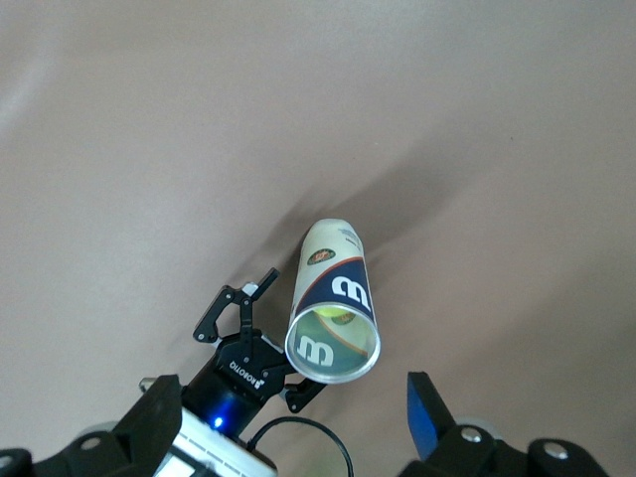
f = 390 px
farther target (point (49, 122), point (513, 340))	point (513, 340)
farther target (point (151, 171), point (387, 425))	point (387, 425)
farther target (point (326, 187), point (389, 352))	point (389, 352)
viewer distance to point (577, 369)	0.558 metres
Distance (point (387, 425), point (513, 340))	0.237 metres
